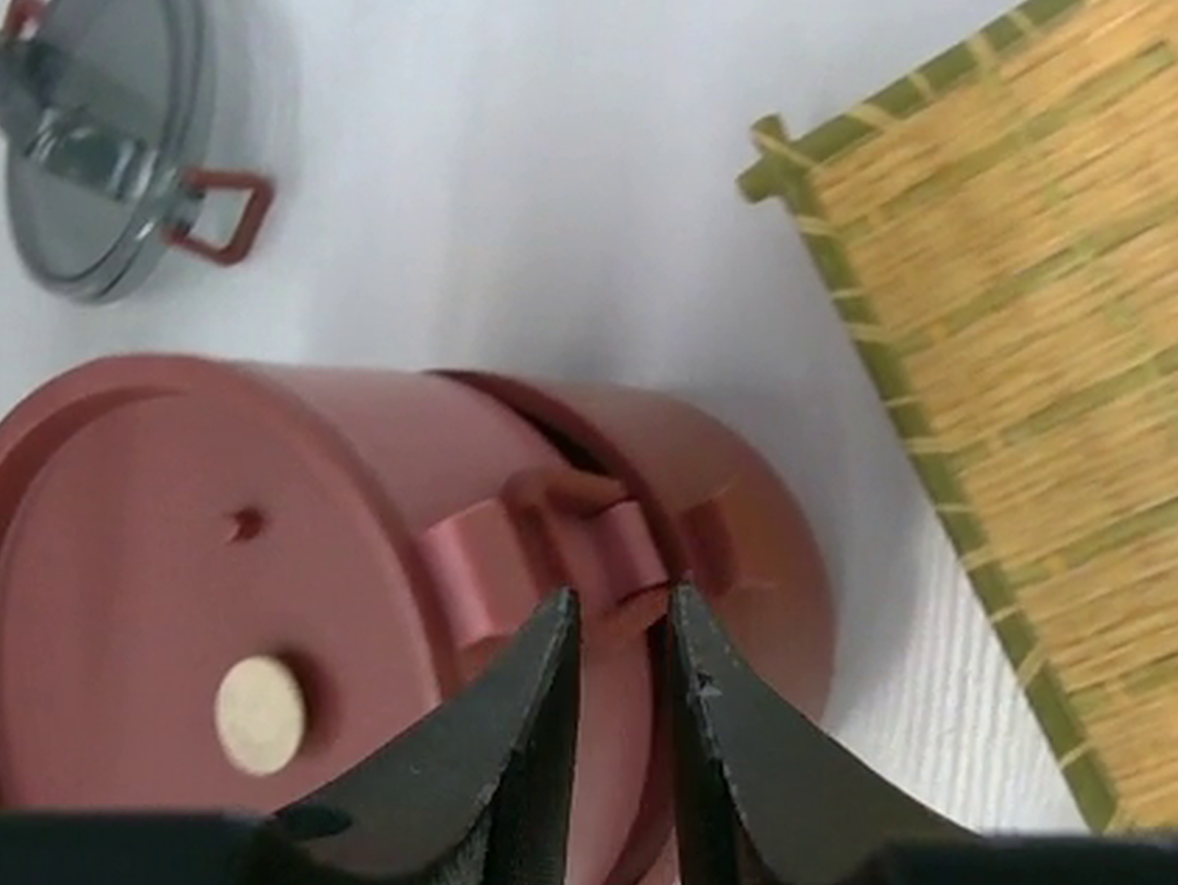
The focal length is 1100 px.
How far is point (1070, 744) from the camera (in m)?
0.273
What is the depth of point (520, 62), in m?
0.367
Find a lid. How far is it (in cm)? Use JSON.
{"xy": [90, 82], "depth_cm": 43.5}
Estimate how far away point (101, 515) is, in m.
0.228
